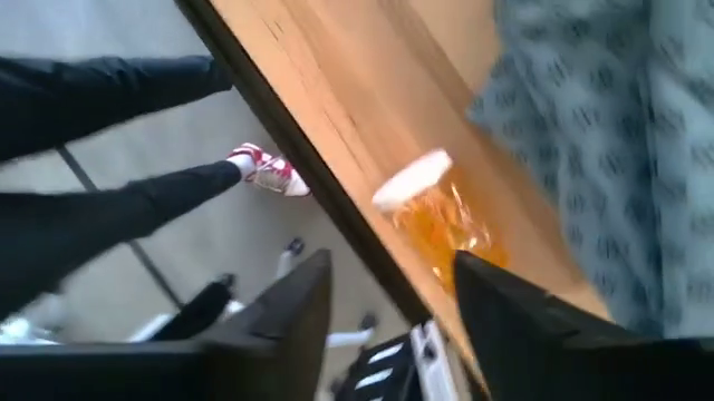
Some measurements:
<question>What's the z-distance of point (343, 336) from the camera?</question>
<answer>approximately 1.28 m</answer>
<question>Compute the depth of point (555, 70) in camera coordinates.</question>
<answer>approximately 0.13 m</answer>
<question>In this picture, how far from the camera is point (23, 50)?</question>
<answer>approximately 1.53 m</answer>
